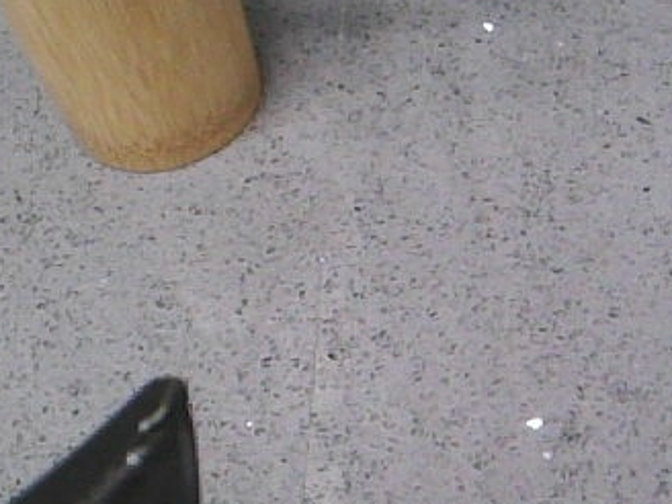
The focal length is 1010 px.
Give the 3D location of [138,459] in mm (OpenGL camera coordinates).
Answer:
(-18, -19, -97)

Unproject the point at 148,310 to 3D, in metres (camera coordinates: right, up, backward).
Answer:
(-0.065, -0.020, -0.363)

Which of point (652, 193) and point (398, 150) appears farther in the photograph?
point (398, 150)

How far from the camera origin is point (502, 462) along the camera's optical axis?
317mm

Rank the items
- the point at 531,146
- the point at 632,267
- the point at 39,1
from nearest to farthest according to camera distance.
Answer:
the point at 39,1
the point at 632,267
the point at 531,146

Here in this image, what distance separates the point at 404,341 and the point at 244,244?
7.1 centimetres

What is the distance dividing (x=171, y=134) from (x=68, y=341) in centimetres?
8.1

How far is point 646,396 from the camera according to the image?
12.67 inches

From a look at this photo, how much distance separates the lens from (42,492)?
0.092 m

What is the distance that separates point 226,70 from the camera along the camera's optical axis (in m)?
0.371

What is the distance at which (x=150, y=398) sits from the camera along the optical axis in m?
0.110

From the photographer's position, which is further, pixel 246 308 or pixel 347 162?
pixel 347 162

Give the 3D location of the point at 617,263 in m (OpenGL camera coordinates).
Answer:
(0.099, -0.004, -0.349)

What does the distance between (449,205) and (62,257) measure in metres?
0.142

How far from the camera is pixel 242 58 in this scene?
1.249 ft

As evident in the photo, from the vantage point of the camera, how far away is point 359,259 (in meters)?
0.364

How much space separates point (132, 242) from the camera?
0.379 metres

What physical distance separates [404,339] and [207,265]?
78 millimetres

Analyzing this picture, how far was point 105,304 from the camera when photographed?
1.203 ft

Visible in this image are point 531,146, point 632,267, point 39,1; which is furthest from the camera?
point 531,146

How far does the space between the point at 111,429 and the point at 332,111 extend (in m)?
0.310

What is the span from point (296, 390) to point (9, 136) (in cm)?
16.7

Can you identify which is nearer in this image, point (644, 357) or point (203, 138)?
point (644, 357)
